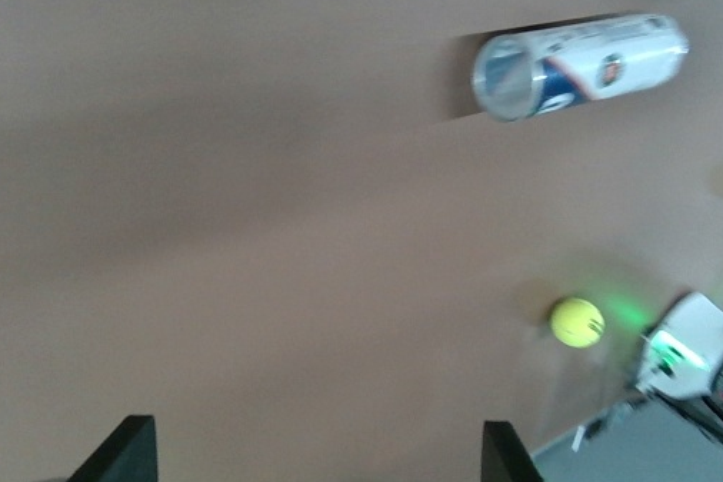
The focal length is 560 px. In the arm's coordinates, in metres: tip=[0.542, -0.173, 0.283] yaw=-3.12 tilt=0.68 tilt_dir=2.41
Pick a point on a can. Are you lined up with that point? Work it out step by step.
Can: pixel (545, 70)
Going straight down, the gripper lands at: (123, 153)
Error right in the picture: about 0.336 m
Error up in the picture: about 0.021 m
Picture right, in the arm's axes = (cos(yaw), sin(yaw)) = (cos(-3.12), sin(-3.12)) = (-1.000, -0.022)
Picture up, in the arm's axes = (-sin(yaw), cos(yaw)) = (0.022, -1.000)
Move = error right * picture right + error up * picture up = 0.336 * (-1.000, -0.022) + 0.021 * (0.022, -1.000) = (-0.336, -0.028) m
Target = tip + move = (0.542, -0.173) + (-0.336, -0.028) = (0.206, -0.201) m
Distance to move = sqrt((-0.336)^2 + (-0.028)^2) = 0.337 m
Lined up (within 0.02 m)? 0.337 >= 0.02, so no
